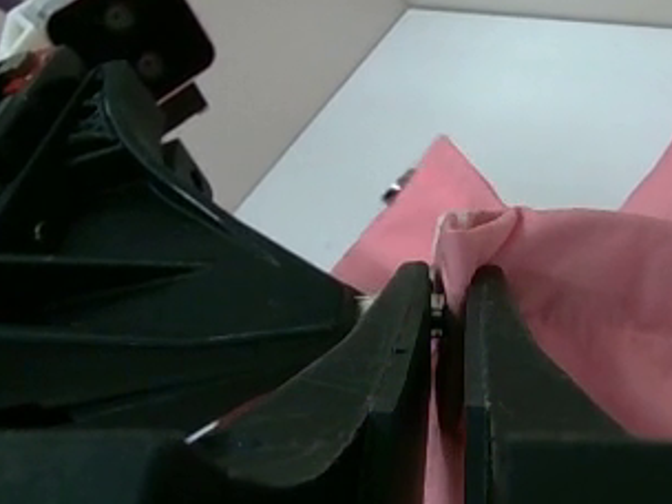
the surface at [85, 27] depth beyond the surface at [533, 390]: 18.3 cm
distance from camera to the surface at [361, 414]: 8.5 cm
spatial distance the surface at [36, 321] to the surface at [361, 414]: 12.6 cm
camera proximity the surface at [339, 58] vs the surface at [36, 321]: The surface at [36, 321]
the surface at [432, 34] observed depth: 86.7 cm
